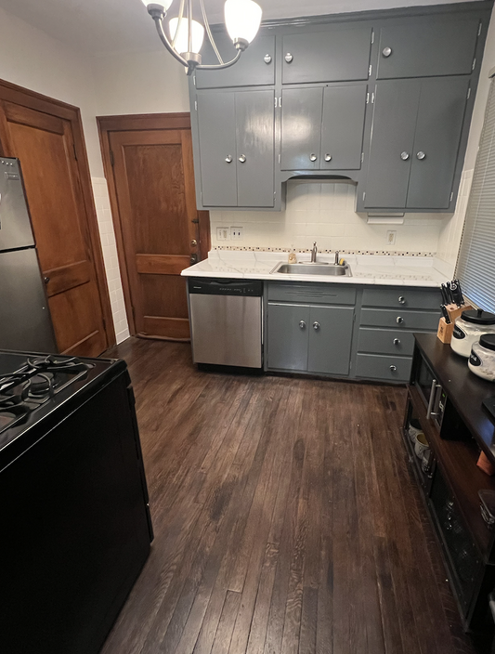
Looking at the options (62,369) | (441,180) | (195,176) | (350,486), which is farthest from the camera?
(195,176)

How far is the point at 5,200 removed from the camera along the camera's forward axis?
185 cm

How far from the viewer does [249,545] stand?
150cm

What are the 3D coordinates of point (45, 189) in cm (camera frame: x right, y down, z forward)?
(-156, -109, 251)

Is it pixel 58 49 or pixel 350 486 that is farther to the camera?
pixel 58 49

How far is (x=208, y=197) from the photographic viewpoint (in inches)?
104

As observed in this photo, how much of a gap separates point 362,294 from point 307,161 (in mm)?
1123

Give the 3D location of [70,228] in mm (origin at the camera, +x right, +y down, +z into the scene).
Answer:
(-1505, -856, 2782)

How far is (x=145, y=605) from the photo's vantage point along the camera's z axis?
1317 millimetres

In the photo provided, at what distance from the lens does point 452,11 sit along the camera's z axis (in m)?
1.86

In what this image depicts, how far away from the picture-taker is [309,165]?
2375mm

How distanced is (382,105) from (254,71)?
0.97 m

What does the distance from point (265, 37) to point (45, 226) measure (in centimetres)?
218

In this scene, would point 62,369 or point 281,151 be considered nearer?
point 62,369

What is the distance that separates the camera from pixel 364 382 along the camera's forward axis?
2638mm

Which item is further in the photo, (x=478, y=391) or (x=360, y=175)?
(x=360, y=175)

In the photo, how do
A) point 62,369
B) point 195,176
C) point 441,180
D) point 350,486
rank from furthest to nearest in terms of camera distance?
1. point 195,176
2. point 441,180
3. point 350,486
4. point 62,369

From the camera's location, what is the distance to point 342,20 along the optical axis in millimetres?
2013

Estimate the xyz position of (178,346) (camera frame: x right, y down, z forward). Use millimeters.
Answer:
(-706, 189, 3438)

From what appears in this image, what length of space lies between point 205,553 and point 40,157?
2.85 m

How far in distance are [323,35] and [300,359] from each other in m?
2.40

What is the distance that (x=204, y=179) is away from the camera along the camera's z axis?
2605 mm

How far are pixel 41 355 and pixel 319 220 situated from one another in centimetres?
236
